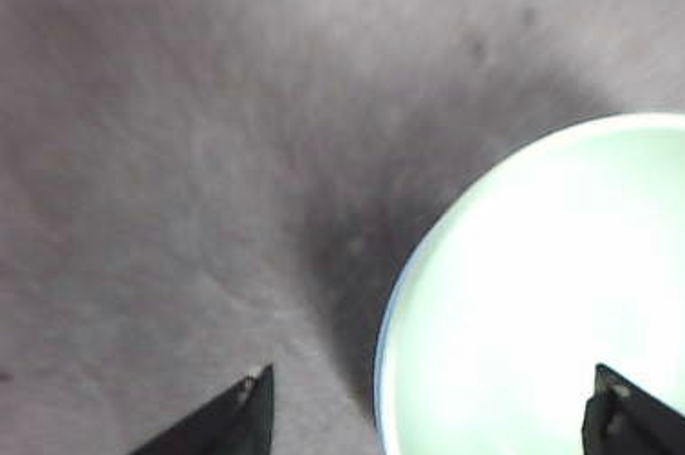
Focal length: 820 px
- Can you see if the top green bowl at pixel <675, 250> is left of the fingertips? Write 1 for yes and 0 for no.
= 0
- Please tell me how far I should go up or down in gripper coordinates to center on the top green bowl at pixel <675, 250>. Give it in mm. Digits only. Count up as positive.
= -30
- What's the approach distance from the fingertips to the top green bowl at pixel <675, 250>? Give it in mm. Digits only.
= 138
